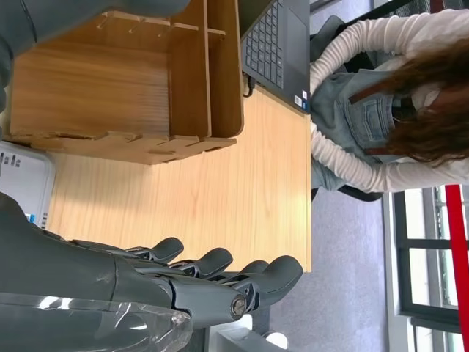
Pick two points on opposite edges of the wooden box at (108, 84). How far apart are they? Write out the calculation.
True size ≈ 19.6 cm
Edge pixels: (12, 89), (240, 78)
Size in the image = sqrt((240 - 12)^2 + (89 - 78)^2) = 228 px
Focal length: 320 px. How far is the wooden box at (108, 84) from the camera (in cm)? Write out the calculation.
Depth = focal length * true size / size in the image = 320 * 19.6 / 228 = 27.5 cm
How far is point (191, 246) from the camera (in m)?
0.40
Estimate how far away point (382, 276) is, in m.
2.91
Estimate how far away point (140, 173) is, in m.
0.36
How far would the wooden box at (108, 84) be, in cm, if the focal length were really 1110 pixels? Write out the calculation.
Depth = focal length * true size / size in the image = 1110 * 19.6 / 228 = 95.4 cm
